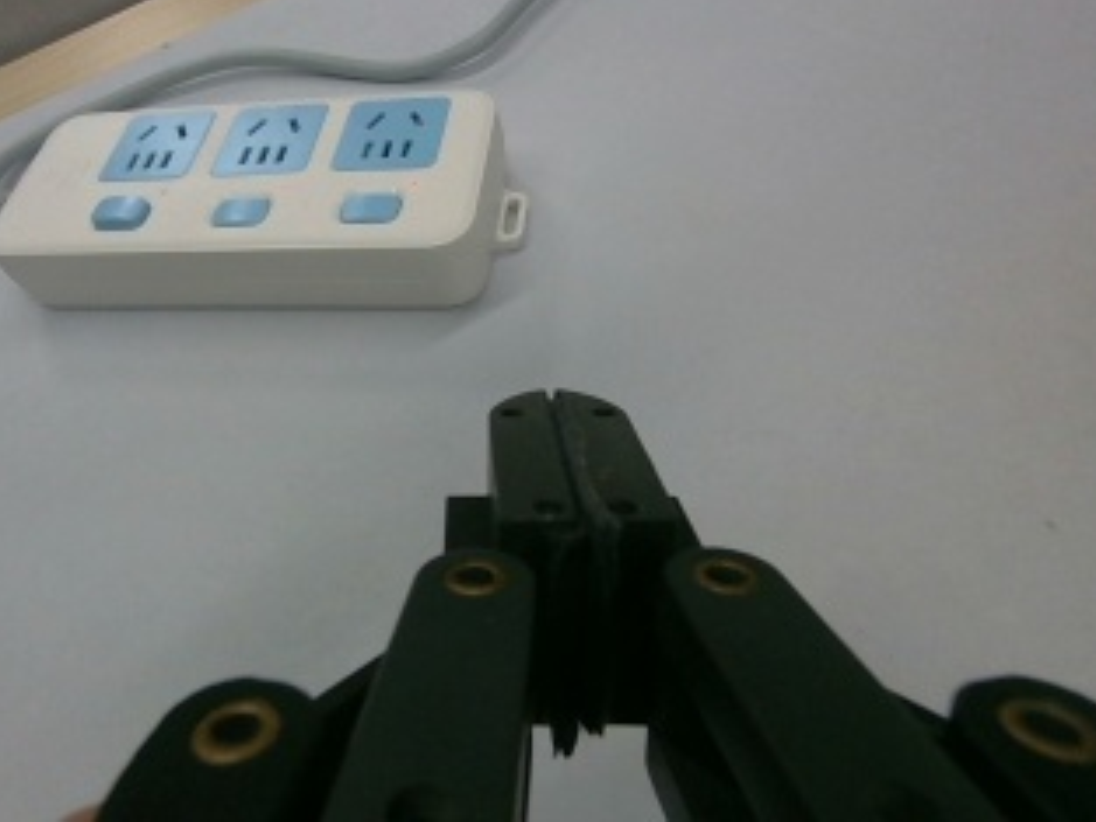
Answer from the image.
What's the real length of the power strip seen at (313, 201), longest dimension? 0.176 meters
Estimate how far from the lens the power strip seen at (313, 201) is. 0.230 meters
